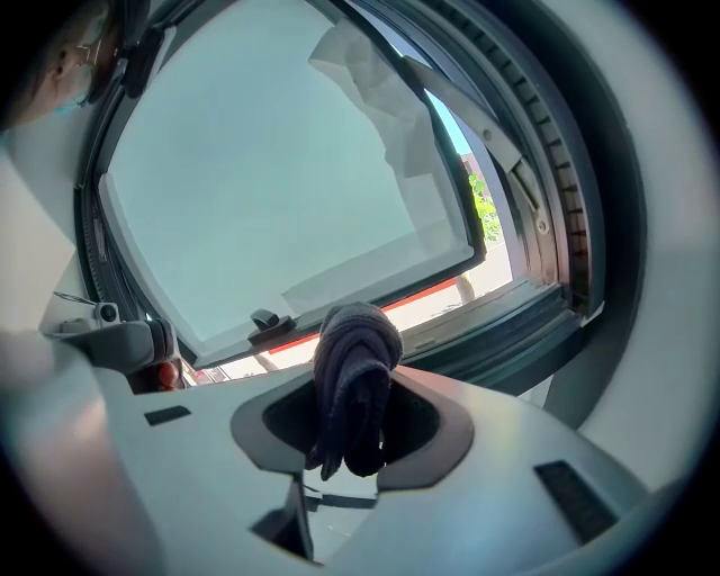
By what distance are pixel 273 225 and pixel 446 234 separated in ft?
0.931

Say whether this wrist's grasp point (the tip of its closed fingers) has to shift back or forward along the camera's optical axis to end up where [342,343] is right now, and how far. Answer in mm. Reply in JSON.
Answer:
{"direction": "back", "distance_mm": 31}

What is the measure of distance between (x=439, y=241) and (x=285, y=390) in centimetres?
27.9

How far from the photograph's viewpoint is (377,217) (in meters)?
0.250

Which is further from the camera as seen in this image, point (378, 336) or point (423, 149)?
point (423, 149)

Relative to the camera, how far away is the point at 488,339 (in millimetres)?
103

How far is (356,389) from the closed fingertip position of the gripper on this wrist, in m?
0.036

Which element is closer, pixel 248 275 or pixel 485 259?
pixel 485 259

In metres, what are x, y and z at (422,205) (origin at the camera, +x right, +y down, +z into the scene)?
(0.094, -0.121, 0.237)

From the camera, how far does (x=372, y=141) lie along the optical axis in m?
0.199

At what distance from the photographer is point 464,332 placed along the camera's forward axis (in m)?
0.111

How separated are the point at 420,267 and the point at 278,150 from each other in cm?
29.5

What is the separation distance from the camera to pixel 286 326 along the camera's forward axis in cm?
29.1

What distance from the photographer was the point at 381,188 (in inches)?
9.10

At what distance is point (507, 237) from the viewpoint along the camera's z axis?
0.203 meters

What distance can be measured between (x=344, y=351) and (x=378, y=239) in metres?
0.218

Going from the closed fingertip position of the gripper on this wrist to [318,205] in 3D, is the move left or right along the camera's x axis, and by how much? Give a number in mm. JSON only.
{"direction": "left", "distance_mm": 57}

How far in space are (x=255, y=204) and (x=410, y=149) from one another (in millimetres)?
247

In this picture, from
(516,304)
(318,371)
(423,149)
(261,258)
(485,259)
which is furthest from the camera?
(261,258)

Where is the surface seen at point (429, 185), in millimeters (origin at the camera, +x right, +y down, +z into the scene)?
(102, -148, 221)

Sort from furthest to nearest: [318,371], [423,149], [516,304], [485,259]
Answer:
1. [485,259]
2. [423,149]
3. [516,304]
4. [318,371]

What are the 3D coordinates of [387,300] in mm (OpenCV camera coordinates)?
(42, 25, 260)

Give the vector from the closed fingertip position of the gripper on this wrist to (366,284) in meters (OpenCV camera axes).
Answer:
(0.017, -0.054, 0.190)

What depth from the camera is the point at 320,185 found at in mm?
232

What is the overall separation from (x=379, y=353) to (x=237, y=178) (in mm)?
337

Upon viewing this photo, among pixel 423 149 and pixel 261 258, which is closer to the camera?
pixel 423 149

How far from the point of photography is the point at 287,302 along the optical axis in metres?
0.314
